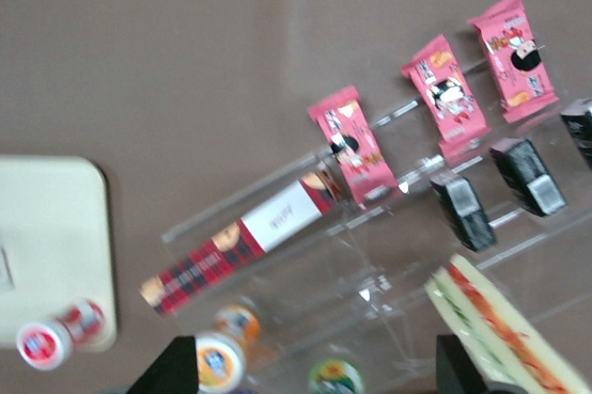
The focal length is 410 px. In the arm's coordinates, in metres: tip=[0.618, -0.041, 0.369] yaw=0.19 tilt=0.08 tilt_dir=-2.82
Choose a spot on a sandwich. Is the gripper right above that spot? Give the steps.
Sandwich: at (513, 331)
Going straight down, the gripper lands at: (363, 204)
Gap right in the image ≈ 0.125 m
Gap up in the image ≈ -0.076 m
Image right, in the arm's axes = (cos(yaw), sin(yaw)) = (cos(0.19), sin(0.19)) = (0.982, 0.189)
Image up, in the arm's axes = (-sin(yaw), cos(yaw)) = (-0.189, 0.982)
Move = gap right × image right + gap up × image up = 0.125 × (0.982, 0.189) + (-0.076) × (-0.189, 0.982) = (0.137, -0.051) m
Target = tip + move = (0.618, -0.041) + (0.137, -0.051) = (0.755, -0.092) m
Distance to move = √(0.137² + (-0.051)²) = 0.146 m
Lined up (within 0.02 m)? 0.146 ≥ 0.02, so no
